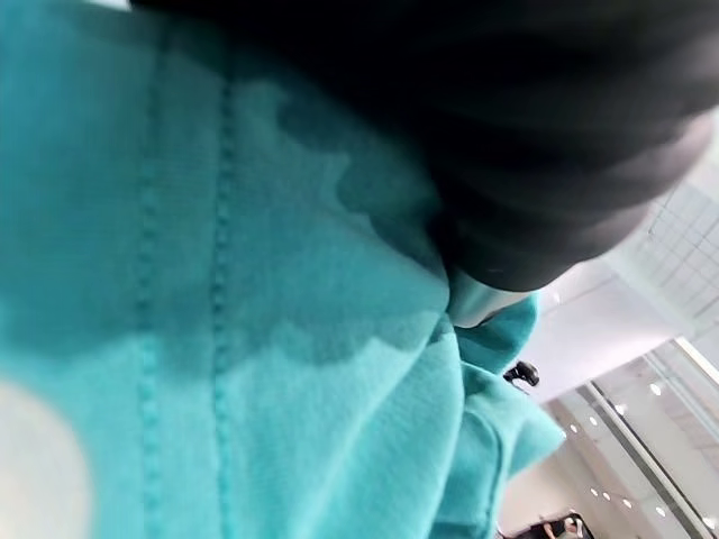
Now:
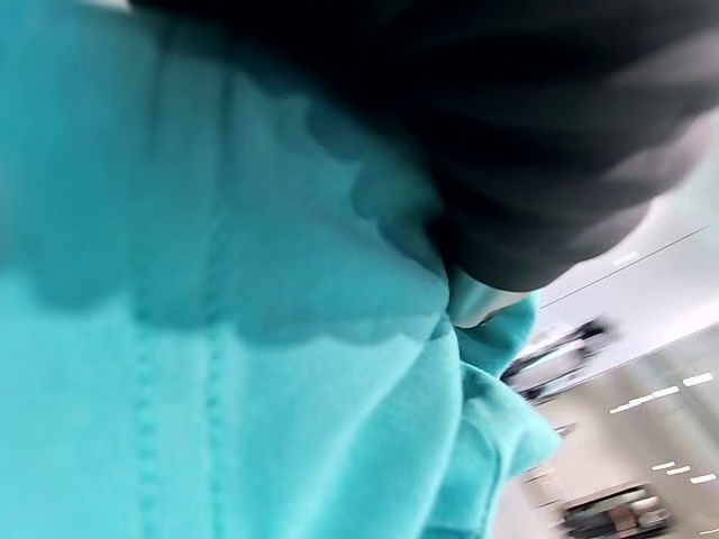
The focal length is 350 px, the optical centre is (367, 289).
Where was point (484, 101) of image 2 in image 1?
on the gripper
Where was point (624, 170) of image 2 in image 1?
on the gripper
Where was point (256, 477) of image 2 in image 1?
out of view
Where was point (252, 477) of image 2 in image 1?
out of view
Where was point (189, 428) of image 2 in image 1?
out of view
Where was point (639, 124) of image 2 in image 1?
on the gripper
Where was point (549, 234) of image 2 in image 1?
on the gripper
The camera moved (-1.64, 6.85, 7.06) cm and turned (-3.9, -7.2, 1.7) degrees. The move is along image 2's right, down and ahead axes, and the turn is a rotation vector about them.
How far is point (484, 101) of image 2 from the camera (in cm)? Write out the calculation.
In image 1: it moves with the camera, so can't triangulate
Estimated depth ≈ 6.3 cm
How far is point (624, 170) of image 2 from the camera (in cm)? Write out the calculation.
In image 1: it moves with the camera, so can't triangulate
Estimated depth ≈ 6.7 cm
